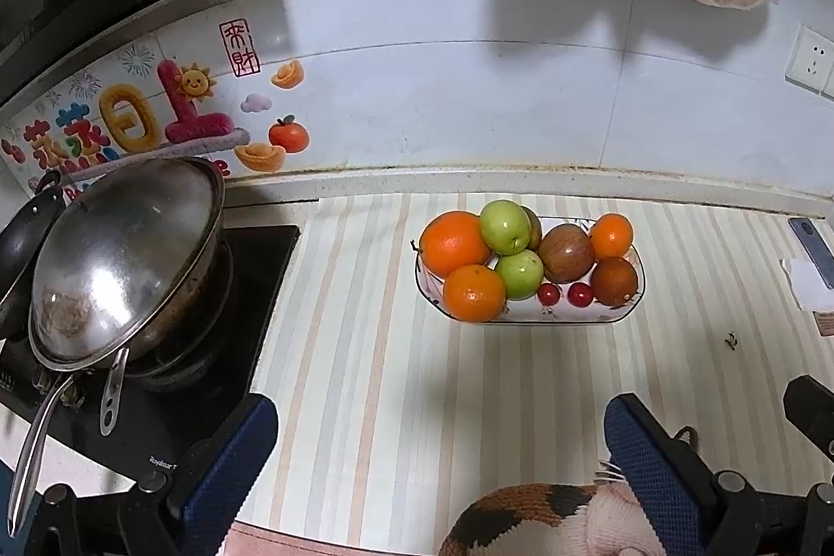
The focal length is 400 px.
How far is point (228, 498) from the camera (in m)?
0.076
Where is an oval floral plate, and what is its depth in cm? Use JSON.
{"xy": [528, 311], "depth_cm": 45.9}
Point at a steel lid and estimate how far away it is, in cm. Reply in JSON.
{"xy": [125, 244], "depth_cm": 32.8}
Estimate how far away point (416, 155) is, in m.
0.560
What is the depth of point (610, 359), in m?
0.424
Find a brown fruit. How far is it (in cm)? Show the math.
Location: (568, 256)
Edge pixels: (558, 226), (575, 280)
Apparent span = √((575 - 558)² + (280 - 226)²) = 57 px
Real span ≈ 6.6 cm
Distance from the camera = focal length · real span / apparent span = 400 · 6.6 / 57 = 46.3 cm
